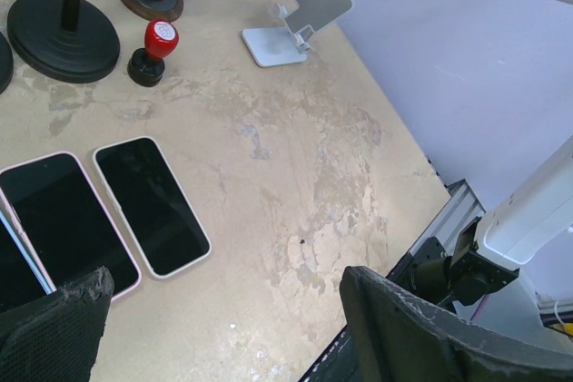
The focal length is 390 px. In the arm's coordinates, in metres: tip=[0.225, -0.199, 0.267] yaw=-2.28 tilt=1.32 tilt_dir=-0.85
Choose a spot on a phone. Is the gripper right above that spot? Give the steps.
Phone: pixel (145, 191)
Where the gripper would land: (104, 346)
Offset right in the picture ≈ 0.014 m
Offset up in the picture ≈ 0.153 m
Picture right, in the arm's axes = (cos(yaw), sin(yaw)) = (cos(-2.28), sin(-2.28)) = (-0.651, -0.759)
Picture up, in the arm's axes = (-sin(yaw), cos(yaw)) = (0.759, -0.651)
Move = offset right · picture right + offset up · picture up = 0.014 · (-0.651, -0.759) + 0.153 · (0.759, -0.651) = (0.107, -0.110) m
Goal = tip + move = (0.225, -0.199) + (0.107, -0.110) = (0.332, -0.309) m
Distance to move = √(0.107² + (-0.110)²) = 0.153 m
Lined up (within 0.02 m)? 0.153 ≥ 0.02, so no
